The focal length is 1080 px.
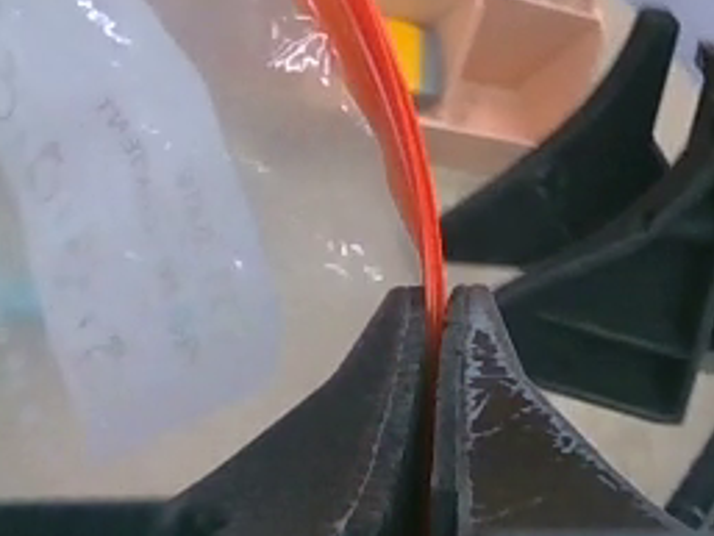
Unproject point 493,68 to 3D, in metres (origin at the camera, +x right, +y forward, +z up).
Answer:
(0.080, 0.626, 0.118)

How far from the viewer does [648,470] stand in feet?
1.997

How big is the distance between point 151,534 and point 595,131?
1.153 feet

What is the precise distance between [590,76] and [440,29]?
0.092m

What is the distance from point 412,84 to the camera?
56.4cm

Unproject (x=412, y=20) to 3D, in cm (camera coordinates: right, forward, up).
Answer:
(3.0, 57.5, 13.3)

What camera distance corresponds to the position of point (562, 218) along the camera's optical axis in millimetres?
387

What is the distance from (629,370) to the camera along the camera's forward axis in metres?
0.329

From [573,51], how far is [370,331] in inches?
20.05

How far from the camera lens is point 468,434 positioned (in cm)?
9.4

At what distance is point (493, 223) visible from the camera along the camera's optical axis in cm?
38.6

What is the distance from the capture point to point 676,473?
617 millimetres

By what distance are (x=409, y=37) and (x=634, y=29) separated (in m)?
0.223

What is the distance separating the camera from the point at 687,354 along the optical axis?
0.319 meters

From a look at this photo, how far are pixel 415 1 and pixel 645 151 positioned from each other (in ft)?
0.723

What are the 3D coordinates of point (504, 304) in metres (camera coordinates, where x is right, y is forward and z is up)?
(0.044, 0.323, -0.010)

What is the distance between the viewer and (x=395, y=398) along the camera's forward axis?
10.4 centimetres
